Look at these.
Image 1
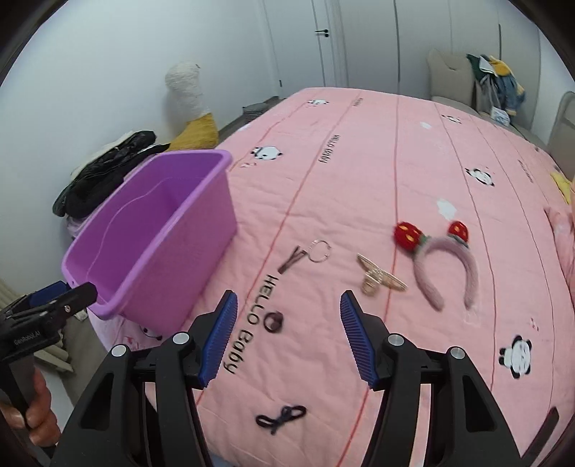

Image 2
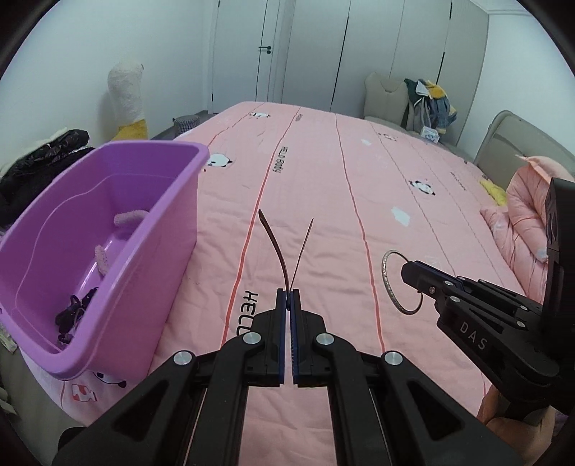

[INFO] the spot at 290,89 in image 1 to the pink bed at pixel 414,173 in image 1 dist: 2824 mm
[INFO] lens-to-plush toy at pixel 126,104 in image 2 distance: 992 mm
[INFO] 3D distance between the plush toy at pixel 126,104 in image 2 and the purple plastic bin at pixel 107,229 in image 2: 1354 mm
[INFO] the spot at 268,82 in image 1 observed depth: 2475 mm
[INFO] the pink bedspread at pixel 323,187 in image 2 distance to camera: 602 mm
